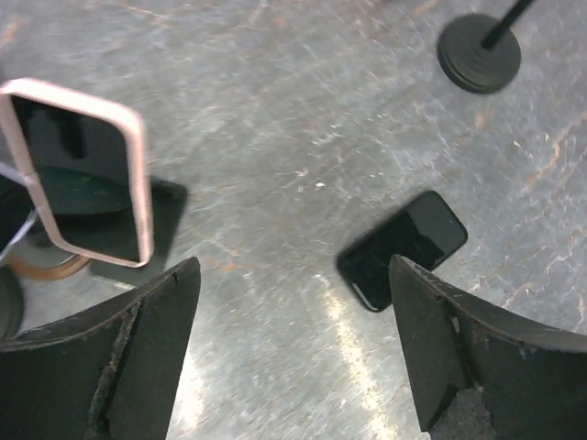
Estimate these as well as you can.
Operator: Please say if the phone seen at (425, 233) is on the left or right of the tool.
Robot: right
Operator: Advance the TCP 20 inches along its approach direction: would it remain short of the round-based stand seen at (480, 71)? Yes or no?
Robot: no
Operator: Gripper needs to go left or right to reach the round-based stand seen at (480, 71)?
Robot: right
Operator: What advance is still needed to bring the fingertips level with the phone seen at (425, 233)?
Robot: approximately 6.7 inches
